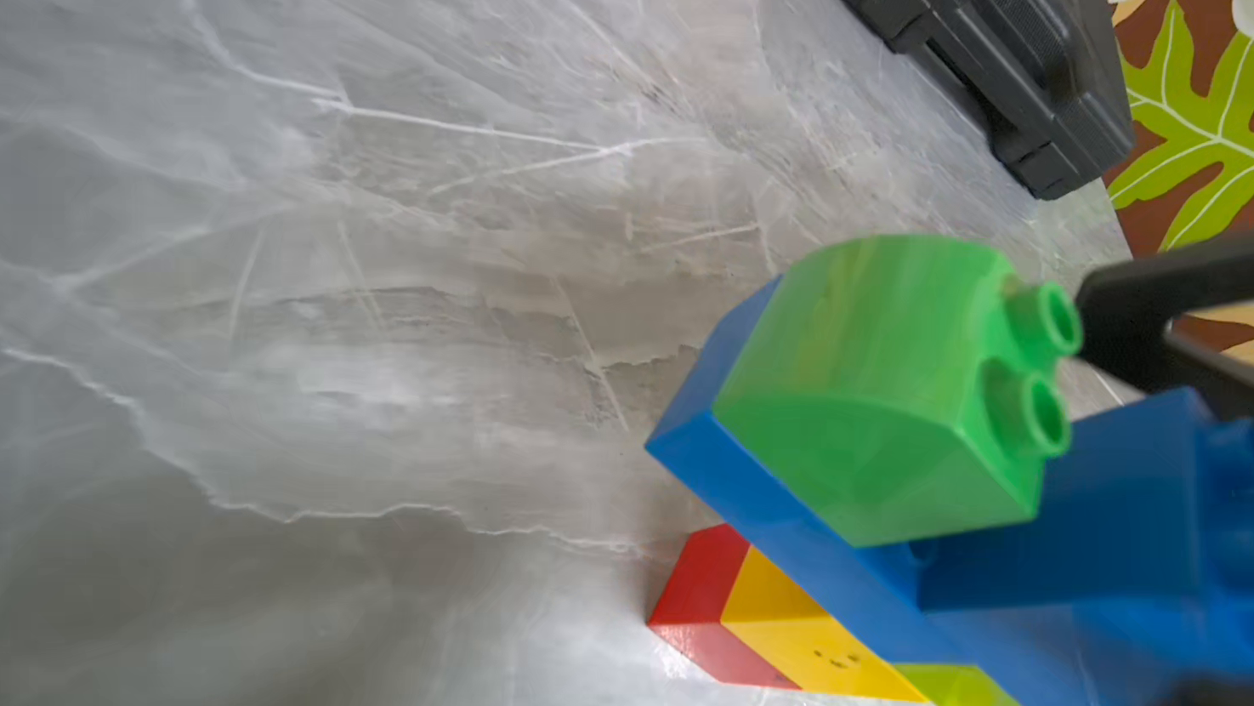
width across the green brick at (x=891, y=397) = 41 mm.
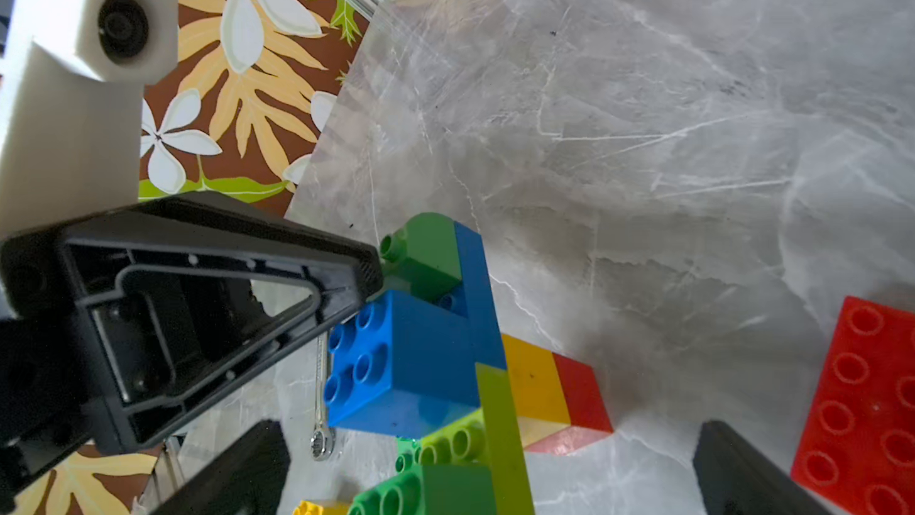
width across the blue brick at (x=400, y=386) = 47 mm.
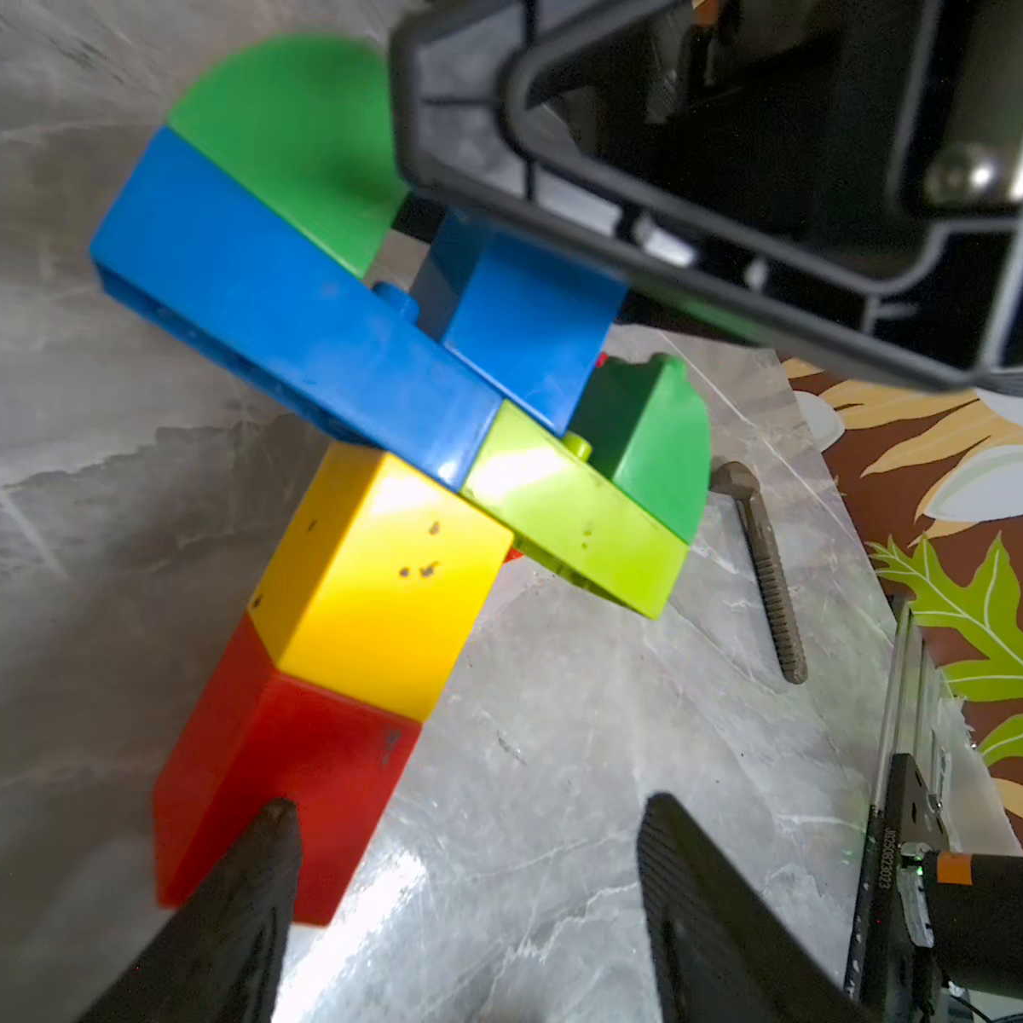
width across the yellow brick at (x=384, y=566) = 36 mm.
